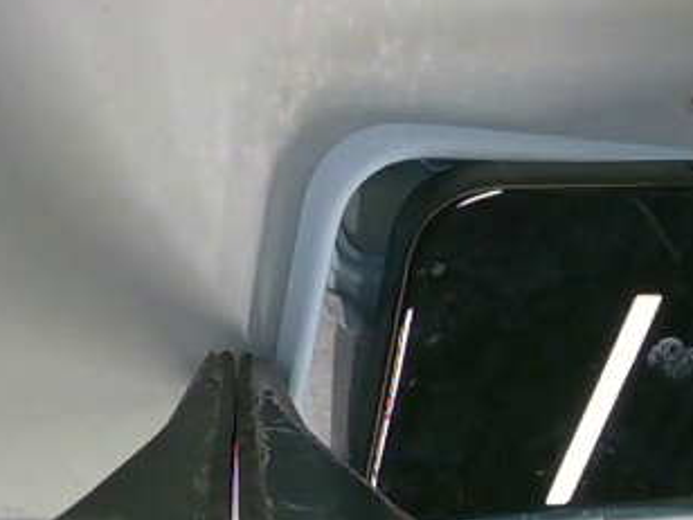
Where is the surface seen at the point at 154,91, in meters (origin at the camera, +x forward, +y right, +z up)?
(0.125, -0.028, 0.025)

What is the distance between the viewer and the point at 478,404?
146 millimetres

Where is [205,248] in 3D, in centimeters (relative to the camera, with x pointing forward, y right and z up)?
(13.8, -2.3, 0.2)

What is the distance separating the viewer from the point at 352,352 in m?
0.150

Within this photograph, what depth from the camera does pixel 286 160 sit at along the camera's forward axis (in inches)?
5.36

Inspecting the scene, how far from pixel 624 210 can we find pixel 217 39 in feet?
0.217

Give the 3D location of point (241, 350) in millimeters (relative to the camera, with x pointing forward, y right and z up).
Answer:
(147, -18, -15)

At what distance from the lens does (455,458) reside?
0.149 meters

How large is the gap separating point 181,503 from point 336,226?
6.4cm

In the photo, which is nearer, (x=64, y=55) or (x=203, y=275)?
(x=64, y=55)

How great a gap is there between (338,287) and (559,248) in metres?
0.035

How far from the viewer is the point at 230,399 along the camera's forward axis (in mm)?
121

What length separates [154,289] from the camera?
0.450 ft

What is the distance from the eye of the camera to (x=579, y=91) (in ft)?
0.487

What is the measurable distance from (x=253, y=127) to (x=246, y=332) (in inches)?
1.38

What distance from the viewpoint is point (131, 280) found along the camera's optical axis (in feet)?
0.444

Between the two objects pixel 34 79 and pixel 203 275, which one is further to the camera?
pixel 203 275

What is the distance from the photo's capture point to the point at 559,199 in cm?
13.3

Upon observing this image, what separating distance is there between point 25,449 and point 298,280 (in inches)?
2.12

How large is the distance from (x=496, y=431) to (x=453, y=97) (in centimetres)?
5.6

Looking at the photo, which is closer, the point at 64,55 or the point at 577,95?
the point at 64,55
